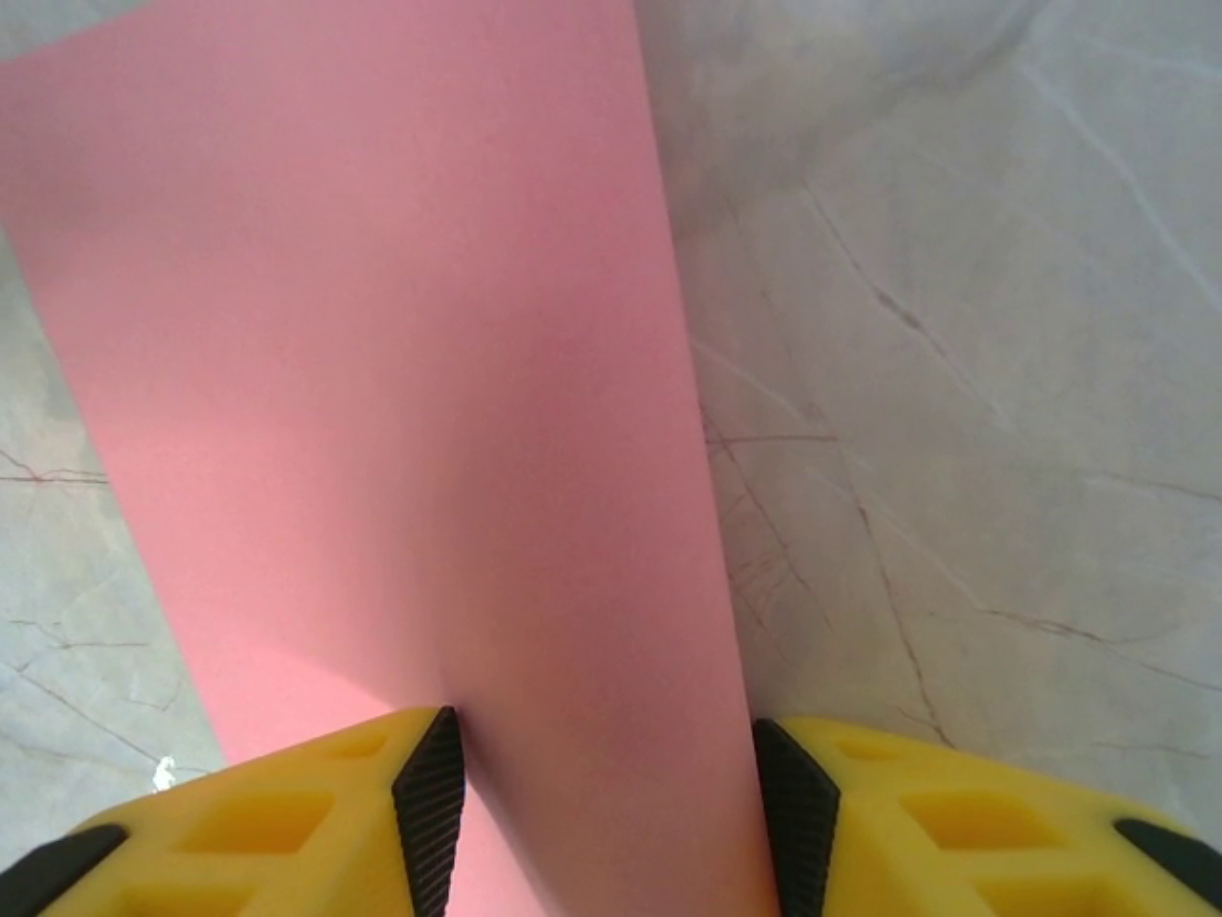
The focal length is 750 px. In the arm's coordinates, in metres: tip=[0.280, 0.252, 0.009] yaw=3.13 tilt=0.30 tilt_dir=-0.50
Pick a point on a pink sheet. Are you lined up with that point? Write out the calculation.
Pink sheet: at (340, 247)
Spot straight below the gripper: (613, 744)
Error right in the picture ≈ -0.030 m
Error up in the picture ≈ 0.060 m
Picture right, in the arm's axes = (cos(yaw), sin(yaw)) = (cos(3.13), sin(3.13)) = (-1.000, 0.012)
Picture up, in the arm's axes = (-sin(yaw), cos(yaw)) = (-0.012, -1.000)
Move = error right * picture right + error up * picture up = -0.030 * (-1.000, 0.012) + 0.060 * (-0.012, -1.000) = (0.029, -0.060) m
New position = tip + move = (0.280, 0.252) + (0.029, -0.060) = (0.309, 0.192) m
Length of the move = sqrt(0.029^2 + (-0.060)^2) = 0.067 m
Lined up (within 0.02 m)? 0.067 >= 0.02, so no
